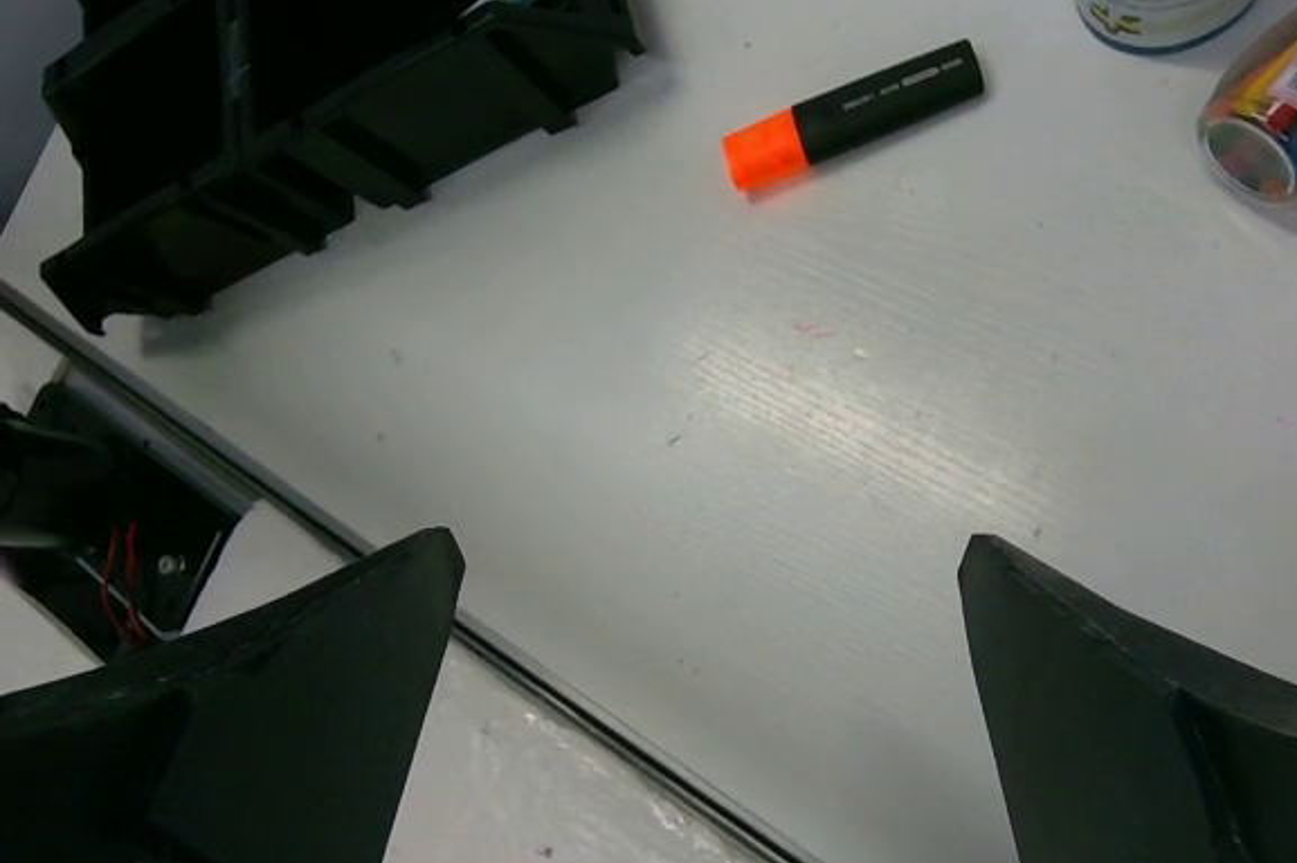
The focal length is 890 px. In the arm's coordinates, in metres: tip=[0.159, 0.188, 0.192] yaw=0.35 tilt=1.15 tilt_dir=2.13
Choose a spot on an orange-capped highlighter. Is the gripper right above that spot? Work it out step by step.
Orange-capped highlighter: pixel (855, 115)
Spot straight below the gripper: (936, 605)
Error right in the picture: about -0.020 m
Error up in the picture: about 0.187 m
Picture right, in the arm's axes = (cos(yaw), sin(yaw)) = (cos(0.35), sin(0.35)) = (0.939, 0.343)
Picture up, in the arm's axes = (-sin(yaw), cos(yaw)) = (-0.343, 0.939)
Move = error right * picture right + error up * picture up = -0.020 * (0.939, 0.343) + 0.187 * (-0.343, 0.939) = (-0.083, 0.169) m
Goal = tip + move = (0.159, 0.188) + (-0.083, 0.169) = (0.076, 0.357) m
Distance to move = sqrt((-0.083)^2 + 0.169^2) = 0.188 m
Lined up (within 0.02 m)? 0.188 >= 0.02, so no
